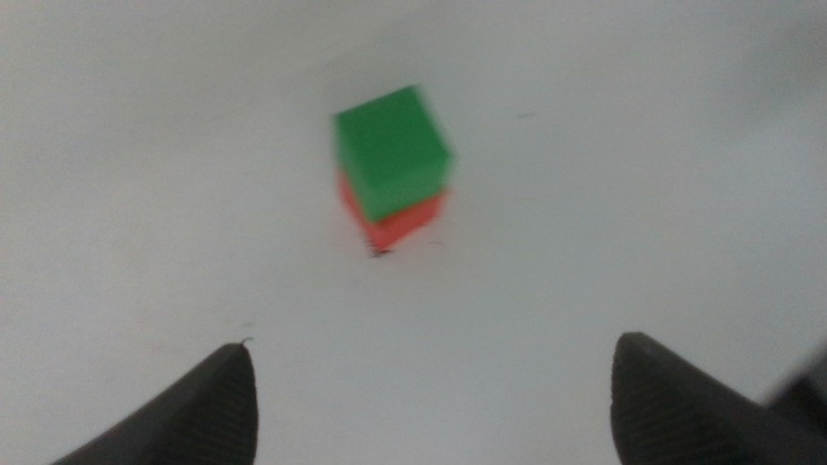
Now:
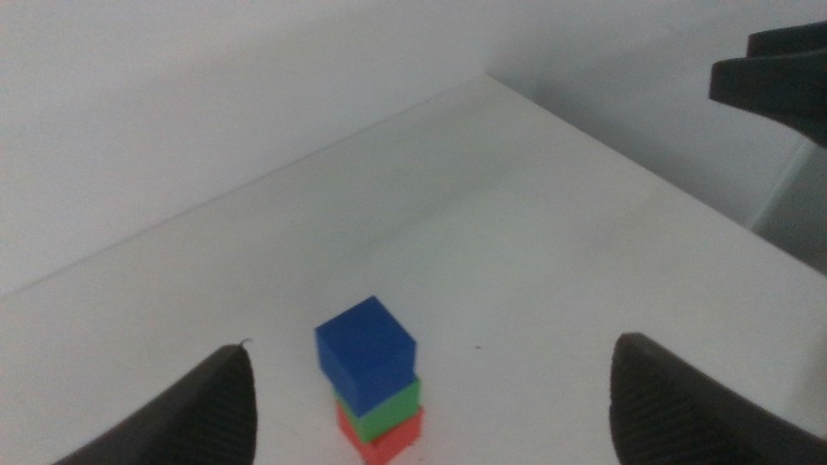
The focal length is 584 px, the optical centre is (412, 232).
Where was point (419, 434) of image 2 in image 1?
[438, 215]
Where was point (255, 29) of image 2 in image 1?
out of view
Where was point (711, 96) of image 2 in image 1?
moved
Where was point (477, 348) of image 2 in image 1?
[520, 117]
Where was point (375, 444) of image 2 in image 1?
[383, 225]
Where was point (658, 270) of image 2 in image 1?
[767, 38]
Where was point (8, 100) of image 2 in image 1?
out of view
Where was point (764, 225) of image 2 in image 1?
out of view
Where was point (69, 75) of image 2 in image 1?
out of view
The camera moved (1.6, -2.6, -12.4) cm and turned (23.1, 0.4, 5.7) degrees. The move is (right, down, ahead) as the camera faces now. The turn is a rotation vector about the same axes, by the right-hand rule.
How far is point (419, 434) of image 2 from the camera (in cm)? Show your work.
Same point in image 1: (438, 215)
Lens distortion: small
Corrected for the turn = (438, 215) rotated by (-23.1, -0.4, -5.7) degrees = (446, 458)
Disparity in x = 446 - 419 = 27 px
Pixels from centre = 446 - 412 = 34 px
Depth = (focal length * move right - pixels from centre * move ahead) / disparity = (584 * 1.6 - 34 * (-12.4)) / 27 = (934.4 - (-421.6)) / 27 = 1356 / 27 = 50.2 cm
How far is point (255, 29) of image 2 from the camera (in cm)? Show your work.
Same point in image 1: out of view, so can't triangulate
Depth ≈ 62.1 cm
